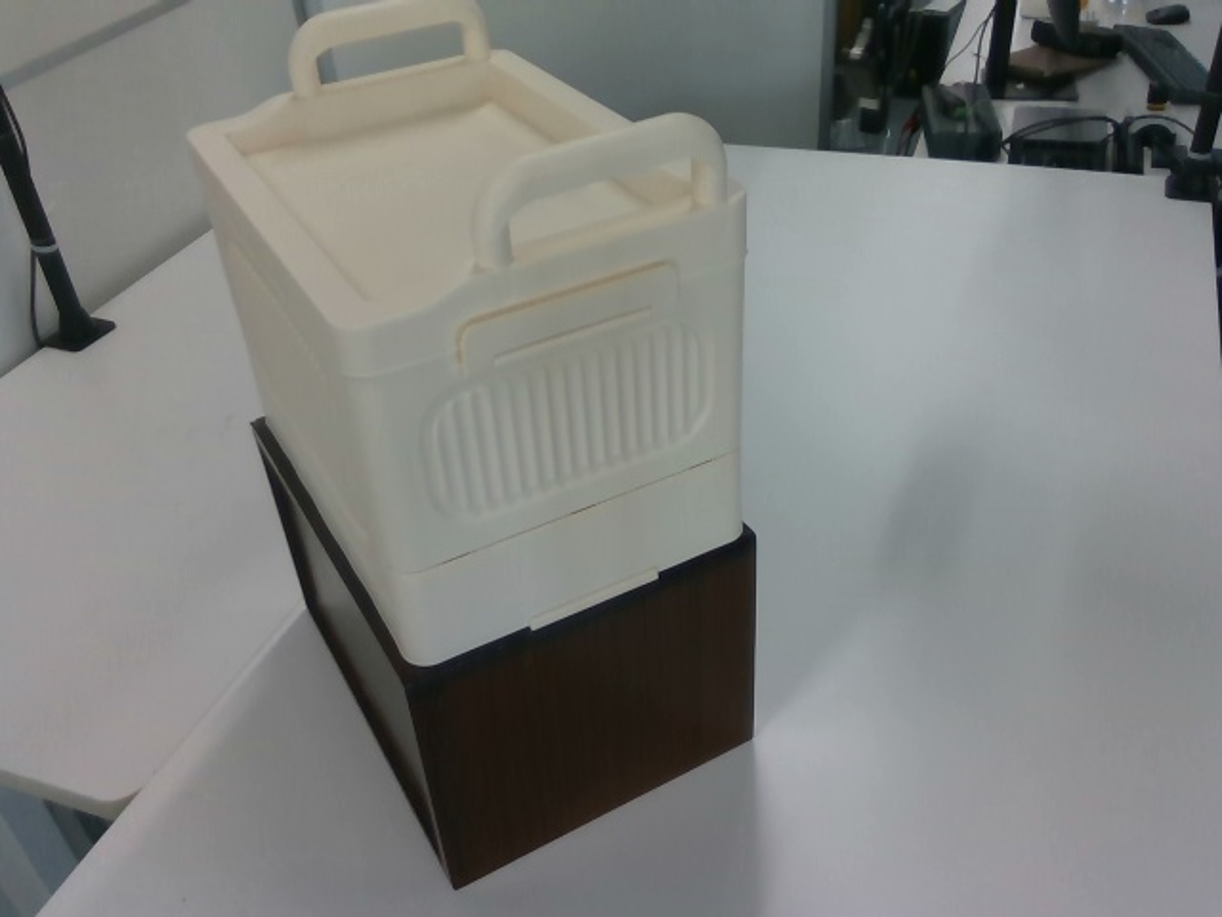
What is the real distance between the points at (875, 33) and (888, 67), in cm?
4.5
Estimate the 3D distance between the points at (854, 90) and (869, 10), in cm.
7.3
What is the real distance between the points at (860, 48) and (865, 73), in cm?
2.1
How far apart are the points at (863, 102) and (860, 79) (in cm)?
4.9
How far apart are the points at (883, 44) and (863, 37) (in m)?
0.023
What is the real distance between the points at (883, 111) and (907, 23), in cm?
7.8
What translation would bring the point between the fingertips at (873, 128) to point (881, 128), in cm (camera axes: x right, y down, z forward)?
0.4, 0.4, -1.4
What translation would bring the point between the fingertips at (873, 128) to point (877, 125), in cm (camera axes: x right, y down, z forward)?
0.0, 0.1, -1.5
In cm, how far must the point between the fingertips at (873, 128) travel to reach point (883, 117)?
2.1
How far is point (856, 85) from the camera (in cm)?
103.4
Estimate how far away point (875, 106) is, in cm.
105.4
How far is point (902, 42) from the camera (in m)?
1.029
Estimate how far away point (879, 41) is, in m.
0.997
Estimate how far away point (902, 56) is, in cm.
103.7
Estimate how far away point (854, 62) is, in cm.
99.1
